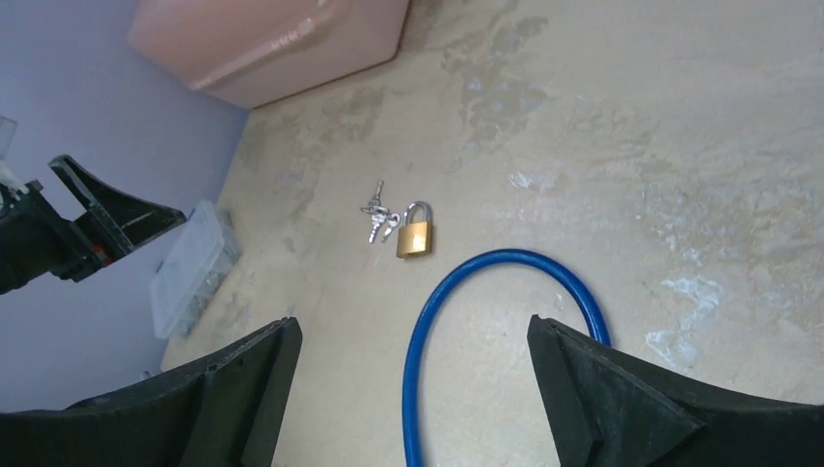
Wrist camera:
Moving forward 120 millimeters along where it's aimed, does the hand stay short of the small key located at x=393, y=219?
(a) Yes
(b) No
(a)
Give the horizontal offset in the image from the fingertips to the small key located at x=393, y=219.
(a) right: 26 millimeters
(b) left: 26 millimeters
(b)
How far ahead of the fingertips, in the direction they point, is the brass padlock located at x=416, y=233?
(a) 95 millimeters
(b) 64 millimeters
(c) 140 millimeters
(d) 206 millimeters
(d)
